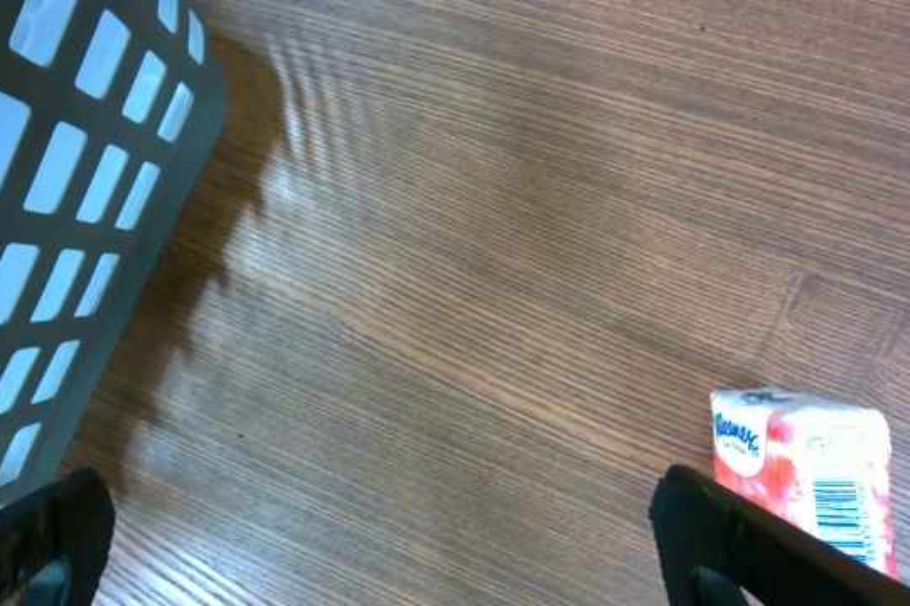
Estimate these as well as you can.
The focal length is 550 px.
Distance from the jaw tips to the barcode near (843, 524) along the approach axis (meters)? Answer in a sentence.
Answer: The barcode near (843, 524) lies ahead of the gripper tips, along the gripper axis, by 0.044 m.
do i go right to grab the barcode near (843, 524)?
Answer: Yep
